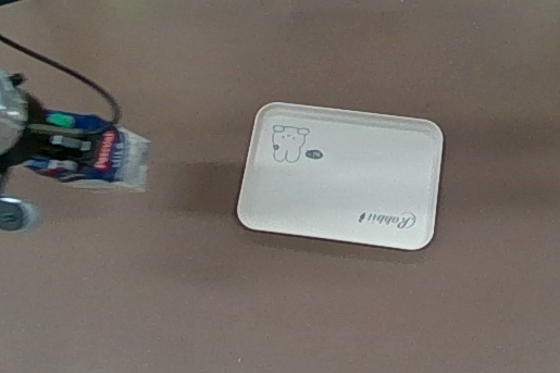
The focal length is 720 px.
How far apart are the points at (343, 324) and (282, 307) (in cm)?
9.5
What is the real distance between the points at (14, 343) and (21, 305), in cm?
5.7
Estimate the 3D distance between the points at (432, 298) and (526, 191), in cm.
22.9
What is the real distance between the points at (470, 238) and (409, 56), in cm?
33.5
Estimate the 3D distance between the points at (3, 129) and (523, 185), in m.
0.786
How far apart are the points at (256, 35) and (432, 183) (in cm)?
40.5
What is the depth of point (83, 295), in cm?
108.4
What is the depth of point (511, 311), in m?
1.059
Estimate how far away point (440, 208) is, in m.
1.115
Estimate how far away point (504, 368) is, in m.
1.029
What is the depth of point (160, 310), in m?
1.074
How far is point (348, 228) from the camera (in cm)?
110.6
